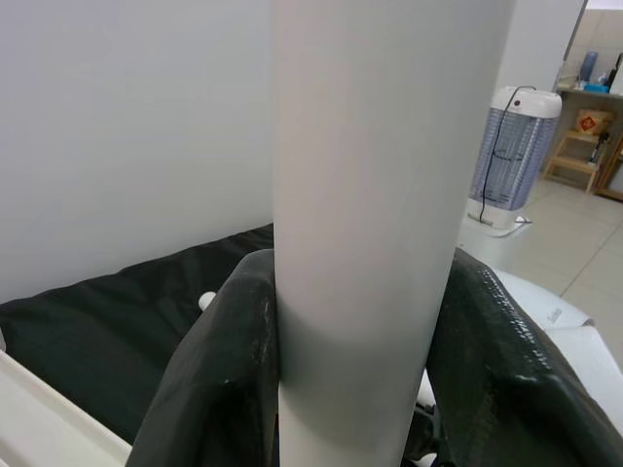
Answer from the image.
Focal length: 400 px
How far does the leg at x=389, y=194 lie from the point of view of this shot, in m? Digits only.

0.059

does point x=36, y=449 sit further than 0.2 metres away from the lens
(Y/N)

Y

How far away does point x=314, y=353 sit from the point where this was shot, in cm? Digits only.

7.2

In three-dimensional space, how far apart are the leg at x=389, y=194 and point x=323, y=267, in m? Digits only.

0.016

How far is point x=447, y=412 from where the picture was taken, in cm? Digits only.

7.2

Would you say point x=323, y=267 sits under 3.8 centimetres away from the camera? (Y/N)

N

